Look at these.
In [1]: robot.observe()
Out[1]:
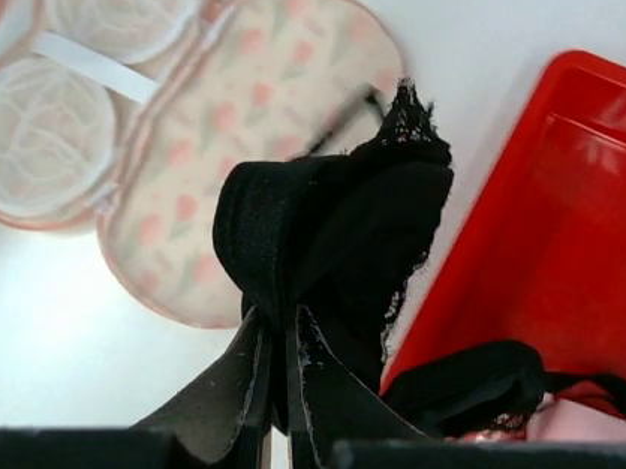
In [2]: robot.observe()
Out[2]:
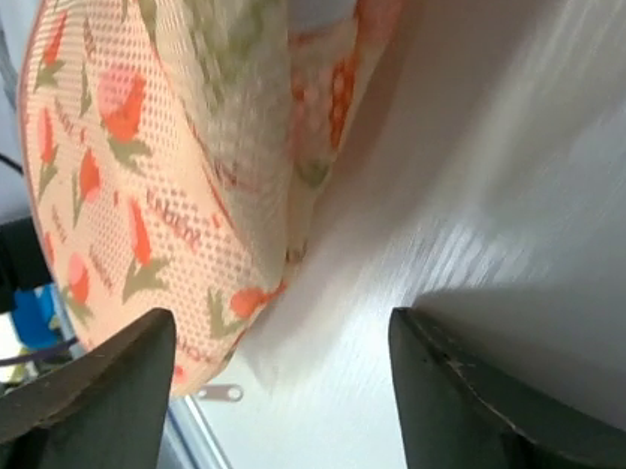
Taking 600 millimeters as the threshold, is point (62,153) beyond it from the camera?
No.
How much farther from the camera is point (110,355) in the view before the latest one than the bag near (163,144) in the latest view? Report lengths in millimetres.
351 millimeters.
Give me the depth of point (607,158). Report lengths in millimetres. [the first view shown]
456 millimeters.
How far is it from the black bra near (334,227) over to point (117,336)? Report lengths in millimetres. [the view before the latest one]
411 millimeters.
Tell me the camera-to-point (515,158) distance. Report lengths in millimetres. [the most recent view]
105 millimeters.
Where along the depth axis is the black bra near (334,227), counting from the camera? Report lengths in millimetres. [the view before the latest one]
145 millimeters.
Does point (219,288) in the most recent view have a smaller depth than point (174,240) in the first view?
Yes.
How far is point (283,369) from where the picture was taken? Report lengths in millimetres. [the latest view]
228 millimeters.
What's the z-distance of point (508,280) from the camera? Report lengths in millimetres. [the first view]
456 millimeters.
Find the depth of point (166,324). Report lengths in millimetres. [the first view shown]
500 millimeters.
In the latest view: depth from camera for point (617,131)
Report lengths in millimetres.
88 millimeters.
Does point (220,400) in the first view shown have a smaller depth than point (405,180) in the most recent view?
Yes.
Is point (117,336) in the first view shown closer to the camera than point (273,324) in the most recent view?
No.
